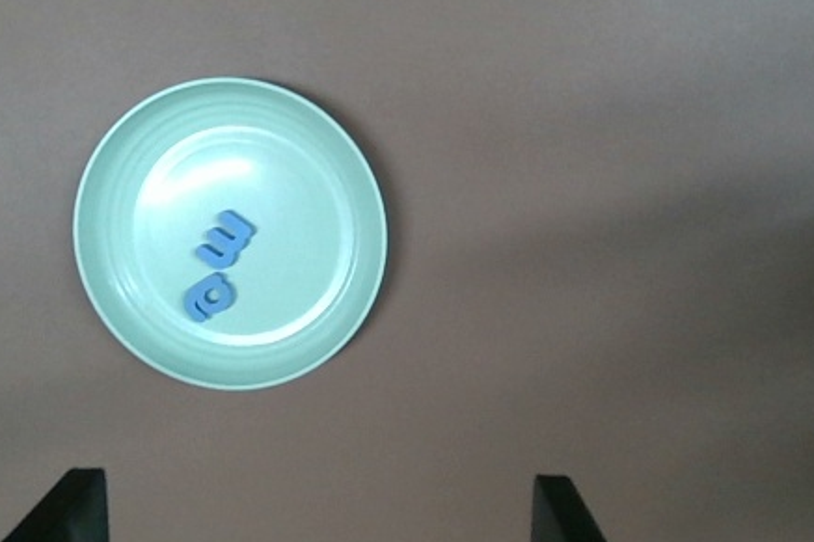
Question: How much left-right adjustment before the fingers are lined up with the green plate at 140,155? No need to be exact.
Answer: Left: 0.14 m.

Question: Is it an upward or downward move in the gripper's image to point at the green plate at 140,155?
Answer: Up.

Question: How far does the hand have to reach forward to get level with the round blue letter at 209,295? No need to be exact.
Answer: 0.32 m.

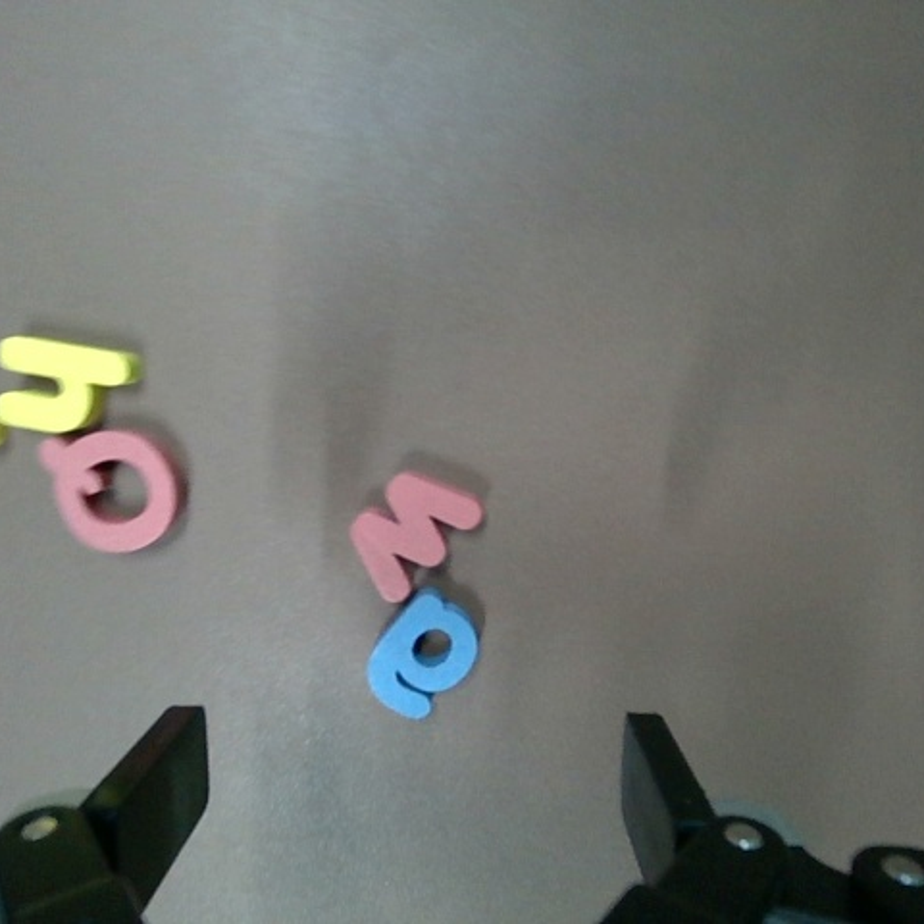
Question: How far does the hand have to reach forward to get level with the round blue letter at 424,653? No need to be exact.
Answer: 0.04 m.

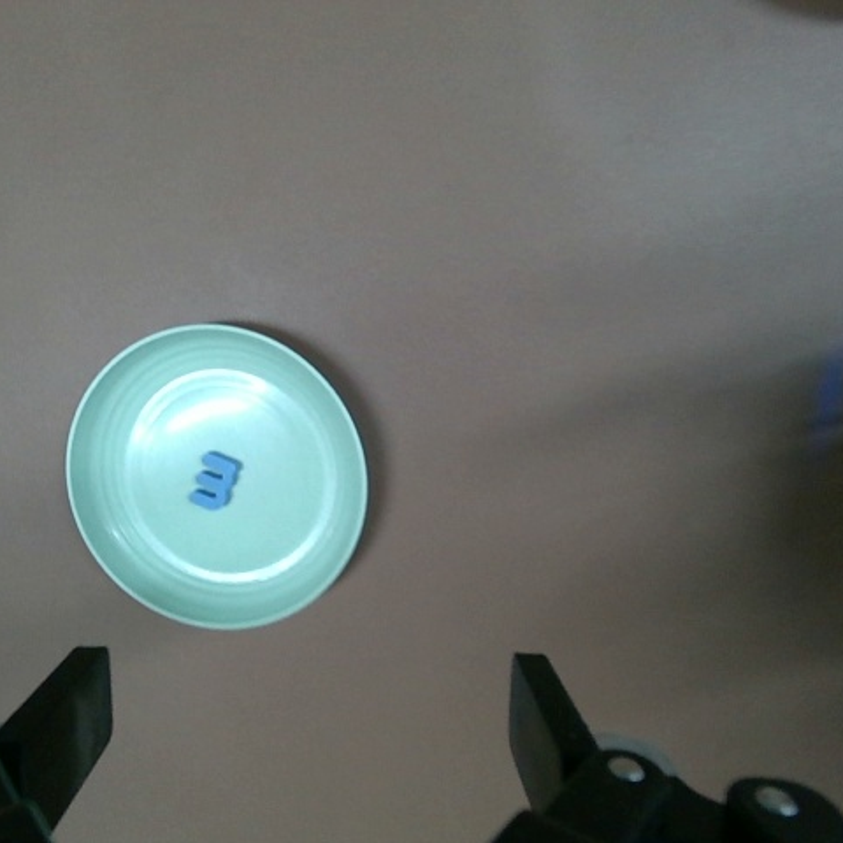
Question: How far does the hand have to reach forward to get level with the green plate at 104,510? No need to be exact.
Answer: 0.29 m.

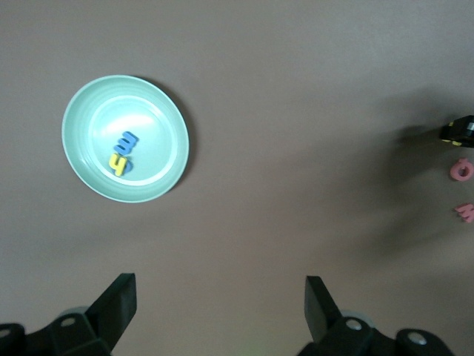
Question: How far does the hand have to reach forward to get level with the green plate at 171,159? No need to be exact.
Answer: 0.31 m.

